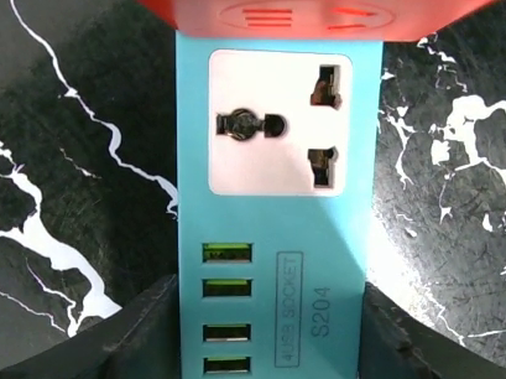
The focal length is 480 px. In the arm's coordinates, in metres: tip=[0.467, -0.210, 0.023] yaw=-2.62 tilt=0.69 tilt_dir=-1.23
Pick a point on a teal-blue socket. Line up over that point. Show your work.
Teal-blue socket: pixel (276, 240)
Where the gripper would land: (271, 295)
Error right in the image ≈ -0.002 m
Error up in the image ≈ 0.022 m
Image right, in the arm's axes = (cos(yaw), sin(yaw)) = (cos(-2.62), sin(-2.62)) = (-0.867, -0.498)
Image up, in the arm's axes = (-sin(yaw), cos(yaw)) = (0.498, -0.867)
Move = error right × image right + error up × image up = -0.002 × (-0.867, -0.498) + 0.022 × (0.498, -0.867) = (0.013, -0.018) m
Goal = tip + move = (0.467, -0.210) + (0.013, -0.018) = (0.480, -0.228) m
Length of the move = √(0.013² + (-0.018)²) = 0.022 m
Lined up to begin with (within 0.02 m)? 0.022 ≥ 0.02, so no
